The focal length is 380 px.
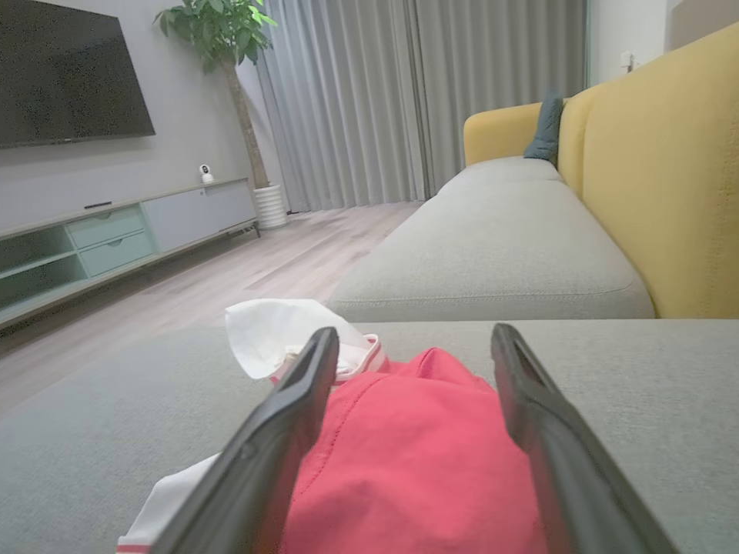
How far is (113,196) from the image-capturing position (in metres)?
2.63

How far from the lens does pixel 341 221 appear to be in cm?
342.7

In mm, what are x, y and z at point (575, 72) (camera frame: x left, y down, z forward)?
(-1690, -1686, 3056)

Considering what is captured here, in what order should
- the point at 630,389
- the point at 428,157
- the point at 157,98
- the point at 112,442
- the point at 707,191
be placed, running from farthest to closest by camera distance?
the point at 428,157 → the point at 157,98 → the point at 707,191 → the point at 112,442 → the point at 630,389

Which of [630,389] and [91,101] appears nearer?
[630,389]

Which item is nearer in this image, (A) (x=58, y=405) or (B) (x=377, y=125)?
(A) (x=58, y=405)

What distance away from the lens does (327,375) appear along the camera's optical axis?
95 millimetres

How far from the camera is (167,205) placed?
255.6cm

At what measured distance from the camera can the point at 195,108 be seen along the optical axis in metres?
3.32

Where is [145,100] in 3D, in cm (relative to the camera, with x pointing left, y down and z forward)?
(156.7, -123.5, 289.4)

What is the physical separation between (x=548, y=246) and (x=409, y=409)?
59.4 cm

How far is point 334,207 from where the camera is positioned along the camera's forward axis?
4.26 meters

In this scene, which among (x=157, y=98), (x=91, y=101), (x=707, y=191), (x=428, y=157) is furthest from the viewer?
(x=428, y=157)

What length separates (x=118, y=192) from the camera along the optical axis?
2660 mm

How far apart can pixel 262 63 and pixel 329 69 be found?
28.68 inches

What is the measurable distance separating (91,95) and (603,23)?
317.3cm

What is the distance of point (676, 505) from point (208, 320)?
1743 mm

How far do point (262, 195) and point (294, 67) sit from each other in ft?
4.51

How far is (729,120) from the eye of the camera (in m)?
0.39

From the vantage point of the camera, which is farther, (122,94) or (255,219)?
(255,219)

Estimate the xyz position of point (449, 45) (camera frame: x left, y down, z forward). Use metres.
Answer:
(-0.699, -2.004, 3.358)

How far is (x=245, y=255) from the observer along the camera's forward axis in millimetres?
2838

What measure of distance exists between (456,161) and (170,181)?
7.927 feet
